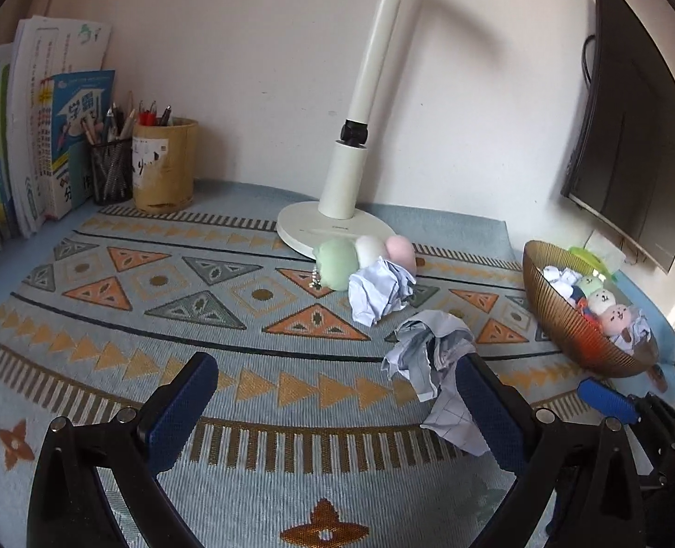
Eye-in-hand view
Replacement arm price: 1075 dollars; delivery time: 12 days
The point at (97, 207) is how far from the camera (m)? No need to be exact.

0.30 m

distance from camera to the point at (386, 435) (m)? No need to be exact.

0.16 m

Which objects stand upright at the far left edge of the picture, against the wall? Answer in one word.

Books

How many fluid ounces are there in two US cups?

16 fluid ounces

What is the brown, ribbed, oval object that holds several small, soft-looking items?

It is a basket.

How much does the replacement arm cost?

The replacement arm costs 1075 dollars.

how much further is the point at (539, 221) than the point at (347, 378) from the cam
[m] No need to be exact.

0.30 m

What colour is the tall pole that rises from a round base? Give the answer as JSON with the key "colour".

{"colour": "white"}

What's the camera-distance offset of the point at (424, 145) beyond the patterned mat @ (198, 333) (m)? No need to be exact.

0.21 m

